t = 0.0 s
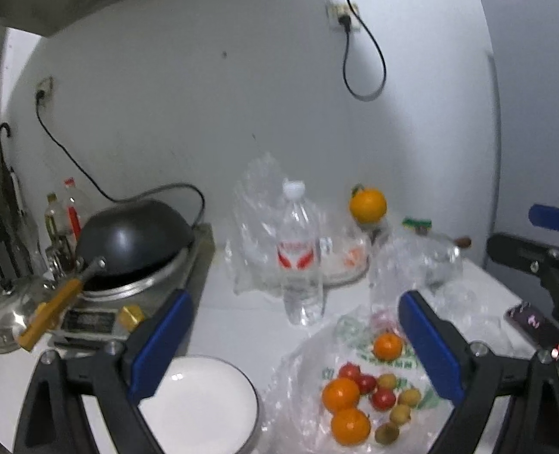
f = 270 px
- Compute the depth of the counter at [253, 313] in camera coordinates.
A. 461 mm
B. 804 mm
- A
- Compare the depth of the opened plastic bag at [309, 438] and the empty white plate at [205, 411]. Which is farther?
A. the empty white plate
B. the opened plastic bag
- A
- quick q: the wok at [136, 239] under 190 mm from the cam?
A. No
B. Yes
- A
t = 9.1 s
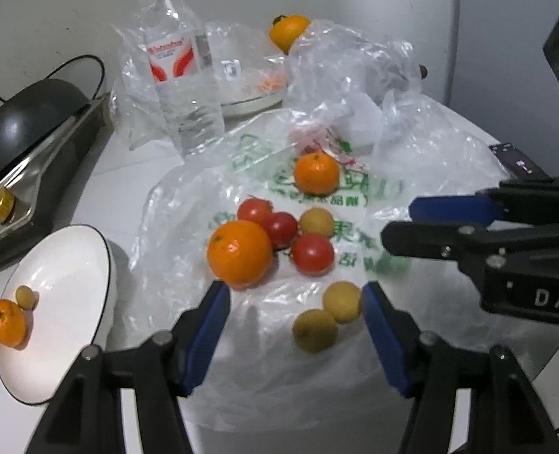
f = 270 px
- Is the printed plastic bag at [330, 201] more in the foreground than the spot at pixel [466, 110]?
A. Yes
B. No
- A
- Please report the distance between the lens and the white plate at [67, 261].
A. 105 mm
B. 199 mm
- B
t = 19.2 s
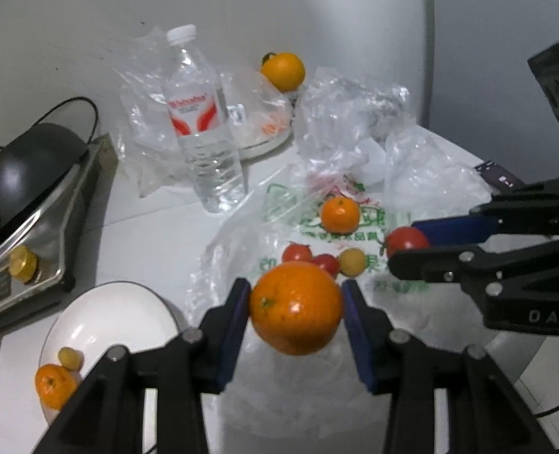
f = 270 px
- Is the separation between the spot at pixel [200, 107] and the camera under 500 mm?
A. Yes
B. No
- A
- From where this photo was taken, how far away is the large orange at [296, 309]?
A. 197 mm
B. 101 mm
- B
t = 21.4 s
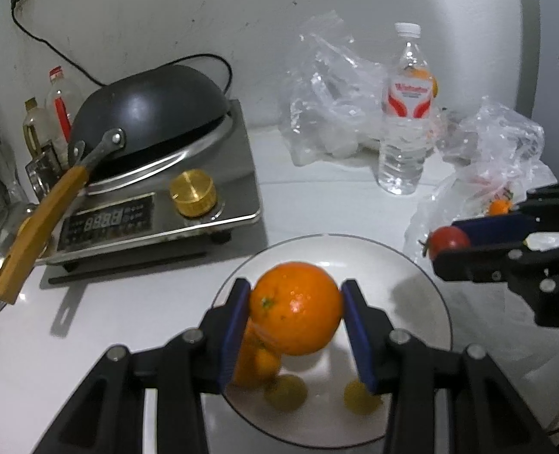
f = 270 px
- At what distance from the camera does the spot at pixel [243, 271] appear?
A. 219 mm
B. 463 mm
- A
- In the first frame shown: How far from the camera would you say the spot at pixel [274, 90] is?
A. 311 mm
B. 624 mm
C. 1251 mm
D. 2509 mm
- B
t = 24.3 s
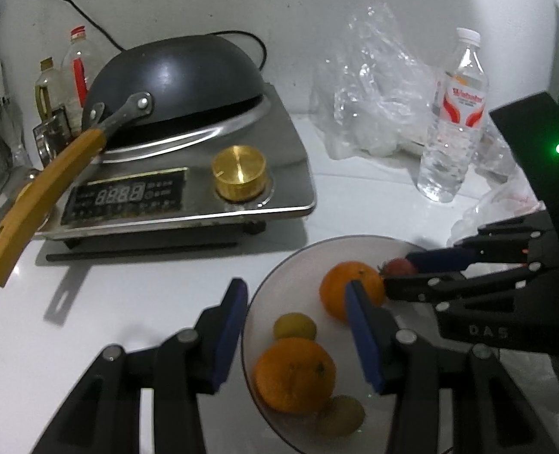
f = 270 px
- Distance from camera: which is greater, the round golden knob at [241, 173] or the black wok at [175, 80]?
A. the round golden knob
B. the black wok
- B
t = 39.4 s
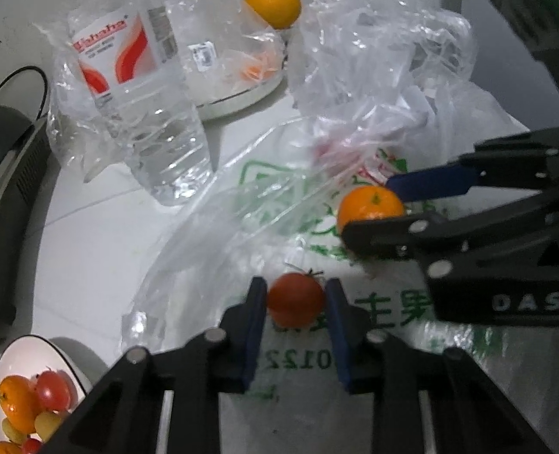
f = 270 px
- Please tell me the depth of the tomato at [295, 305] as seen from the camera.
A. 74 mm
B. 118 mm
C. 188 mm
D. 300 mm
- B
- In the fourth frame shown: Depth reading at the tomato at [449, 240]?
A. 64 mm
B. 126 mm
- B
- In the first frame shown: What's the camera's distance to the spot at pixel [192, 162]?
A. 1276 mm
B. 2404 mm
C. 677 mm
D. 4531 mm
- C
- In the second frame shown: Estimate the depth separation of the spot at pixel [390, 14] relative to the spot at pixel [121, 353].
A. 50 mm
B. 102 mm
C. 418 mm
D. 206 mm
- C
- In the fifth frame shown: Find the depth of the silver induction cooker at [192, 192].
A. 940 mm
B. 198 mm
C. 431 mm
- B
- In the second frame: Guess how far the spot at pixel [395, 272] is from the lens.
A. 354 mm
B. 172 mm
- B
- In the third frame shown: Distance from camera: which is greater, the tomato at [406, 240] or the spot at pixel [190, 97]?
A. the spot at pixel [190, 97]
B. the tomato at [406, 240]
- A
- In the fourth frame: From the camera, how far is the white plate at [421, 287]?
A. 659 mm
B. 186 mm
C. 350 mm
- B
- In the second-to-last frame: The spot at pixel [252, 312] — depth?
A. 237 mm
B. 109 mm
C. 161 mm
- C
